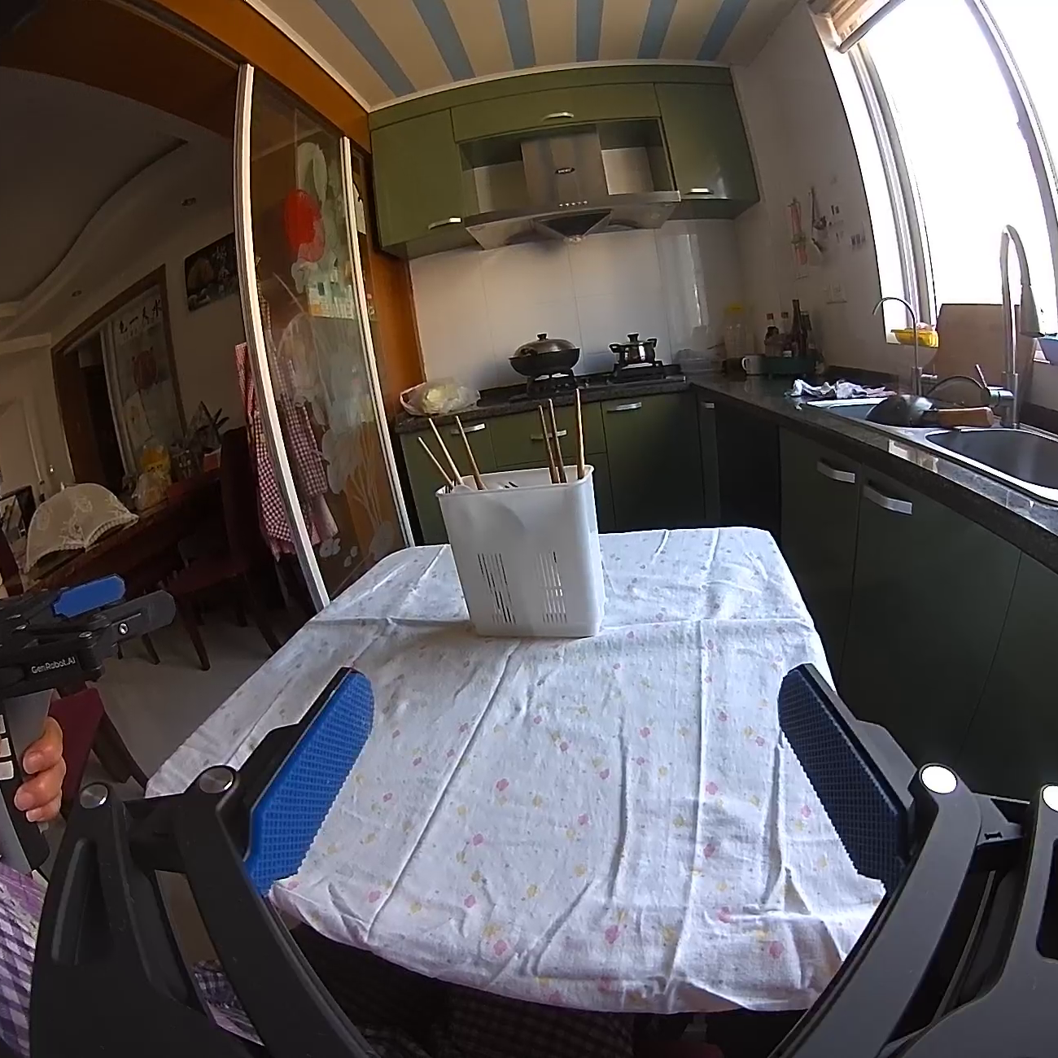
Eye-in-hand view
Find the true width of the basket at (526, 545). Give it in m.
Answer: 0.142 m
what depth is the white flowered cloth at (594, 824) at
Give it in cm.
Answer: 27.7 cm
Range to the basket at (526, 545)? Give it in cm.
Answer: 45.5 cm
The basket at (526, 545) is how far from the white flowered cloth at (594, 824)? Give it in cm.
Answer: 25.4 cm
